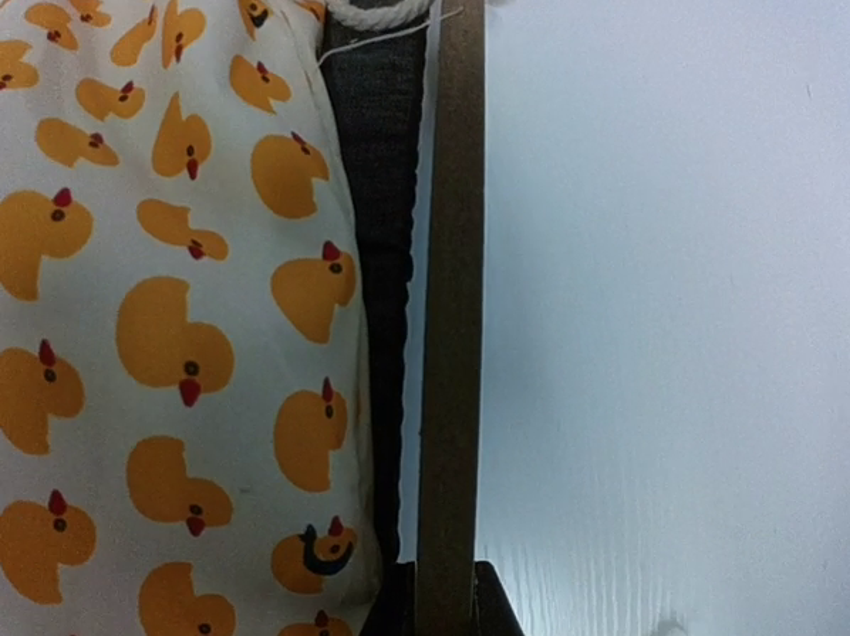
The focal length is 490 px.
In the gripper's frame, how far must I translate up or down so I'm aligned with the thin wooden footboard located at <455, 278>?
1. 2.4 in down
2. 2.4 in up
2.
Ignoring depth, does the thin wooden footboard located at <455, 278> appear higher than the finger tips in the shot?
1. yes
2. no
1.
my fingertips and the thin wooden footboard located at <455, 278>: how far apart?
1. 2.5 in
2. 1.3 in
1.
